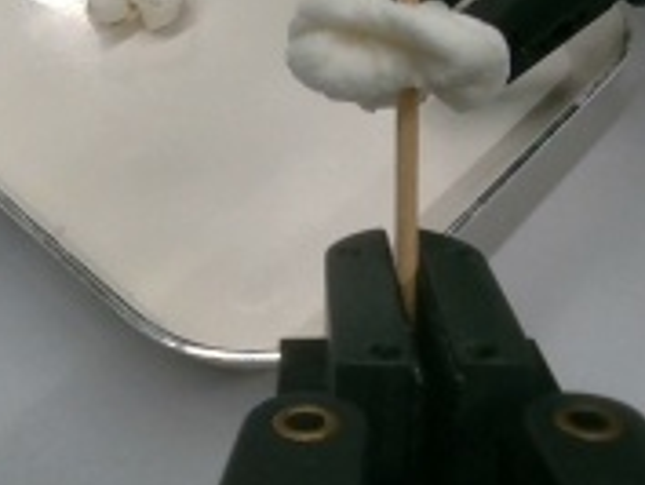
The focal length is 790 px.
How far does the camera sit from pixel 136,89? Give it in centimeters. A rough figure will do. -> 19 centimeters
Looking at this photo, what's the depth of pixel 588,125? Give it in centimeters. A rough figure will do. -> 20 centimeters
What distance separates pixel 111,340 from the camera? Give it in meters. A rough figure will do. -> 0.15 meters
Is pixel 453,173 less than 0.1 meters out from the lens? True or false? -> false
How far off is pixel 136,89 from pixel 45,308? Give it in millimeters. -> 60 millimeters
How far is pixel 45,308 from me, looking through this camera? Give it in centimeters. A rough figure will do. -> 15 centimeters
